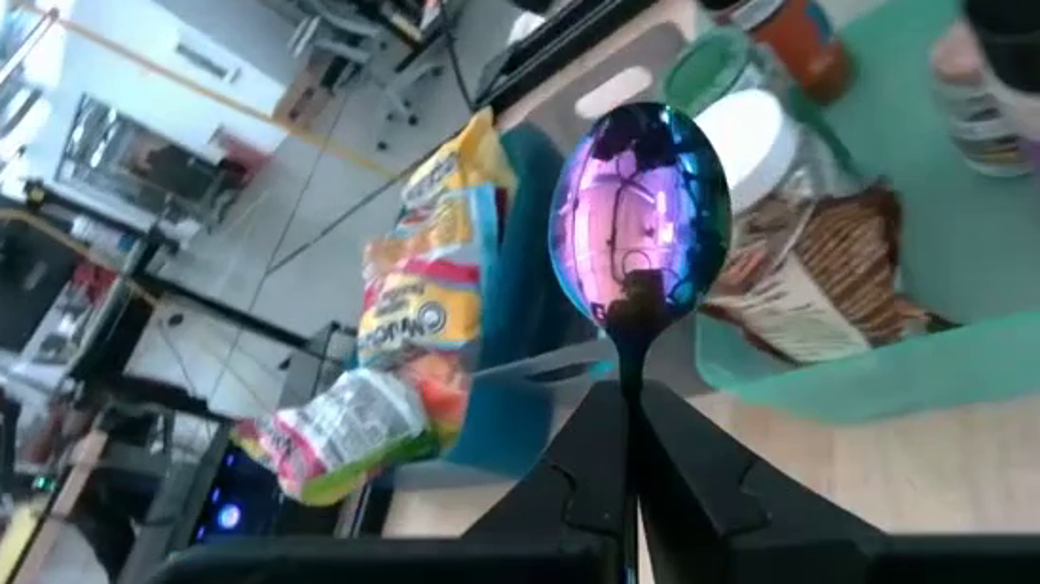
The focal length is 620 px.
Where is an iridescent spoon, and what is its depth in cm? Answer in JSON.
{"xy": [642, 213], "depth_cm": 9.9}
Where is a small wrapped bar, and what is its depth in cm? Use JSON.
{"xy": [817, 281], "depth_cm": 17.7}
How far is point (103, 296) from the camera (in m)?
2.400
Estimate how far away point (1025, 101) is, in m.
0.160
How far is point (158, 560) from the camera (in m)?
2.139
